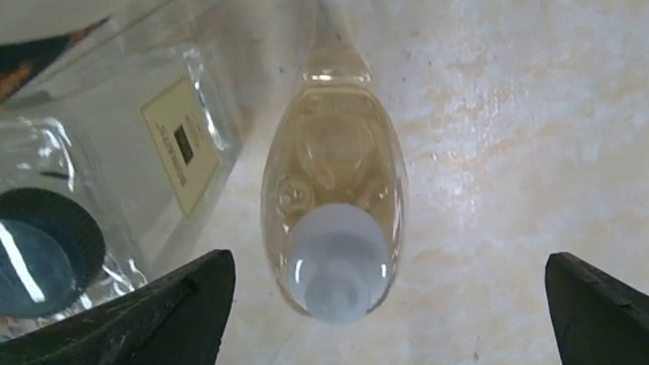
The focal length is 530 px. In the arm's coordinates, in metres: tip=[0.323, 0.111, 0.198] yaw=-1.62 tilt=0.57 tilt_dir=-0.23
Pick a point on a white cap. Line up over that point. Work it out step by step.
White cap: pixel (339, 272)
Going straight down, the gripper lands at: (385, 237)
Error right in the image ≈ -0.014 m
Error up in the image ≈ -0.006 m
Image right, in the arm's axes = (cos(yaw), sin(yaw)) = (cos(-1.62), sin(-1.62)) = (-0.049, -0.999)
Image up, in the arm's axes = (-sin(yaw), cos(yaw)) = (0.999, -0.049)
Move = error right * image right + error up * image up = -0.014 * (-0.049, -0.999) + (-0.006) * (0.999, -0.049) = (-0.005, 0.014) m
New position = tip + move = (0.323, 0.111) + (-0.005, 0.014) = (0.318, 0.125) m
Distance to move = sqrt((-0.005)^2 + 0.014^2) = 0.015 m
Lined up to begin with (within 0.02 m)? 0.015 < 0.02, so yes
